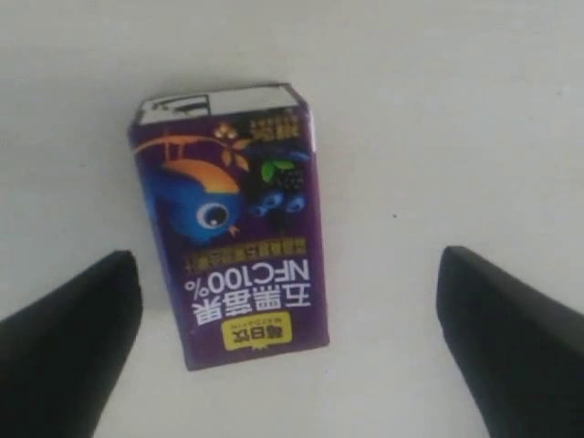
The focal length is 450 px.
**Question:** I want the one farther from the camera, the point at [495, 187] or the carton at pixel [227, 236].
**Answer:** point at [495, 187]

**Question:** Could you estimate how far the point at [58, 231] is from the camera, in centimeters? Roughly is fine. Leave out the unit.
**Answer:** 16

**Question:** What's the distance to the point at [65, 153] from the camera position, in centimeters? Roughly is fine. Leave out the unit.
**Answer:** 15

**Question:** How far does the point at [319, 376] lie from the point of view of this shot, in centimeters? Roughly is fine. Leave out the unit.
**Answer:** 20

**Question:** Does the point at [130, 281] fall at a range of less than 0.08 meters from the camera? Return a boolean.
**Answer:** false

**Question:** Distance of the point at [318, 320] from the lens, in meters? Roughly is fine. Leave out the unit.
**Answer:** 0.15

